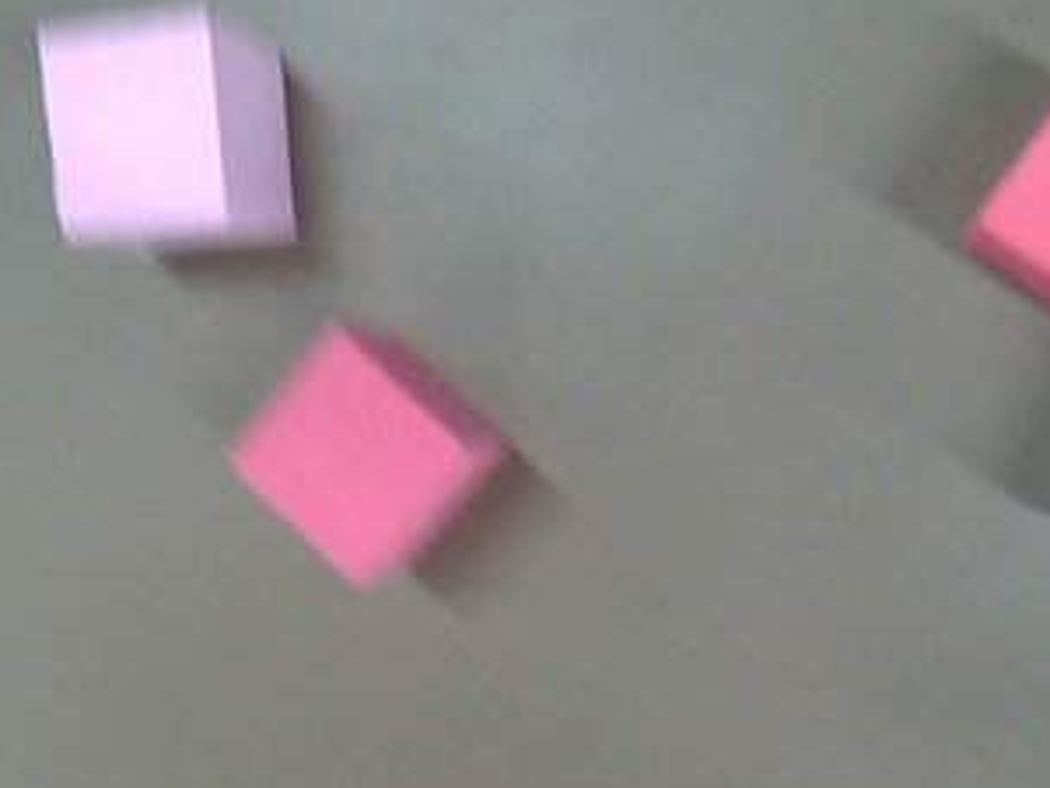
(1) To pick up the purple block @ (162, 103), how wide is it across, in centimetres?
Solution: Just about 7.9 centimetres.
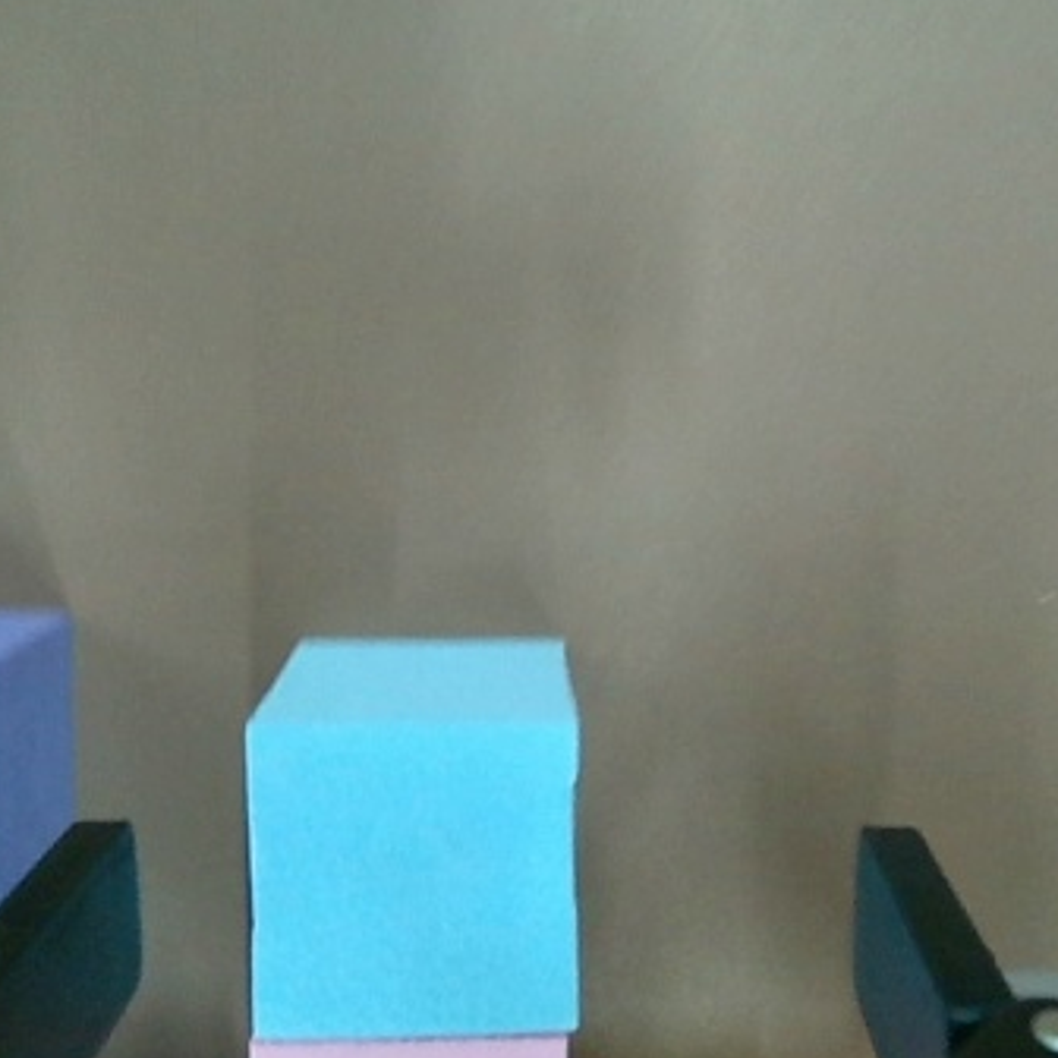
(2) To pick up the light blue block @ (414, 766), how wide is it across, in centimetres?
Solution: Just about 5.6 centimetres.
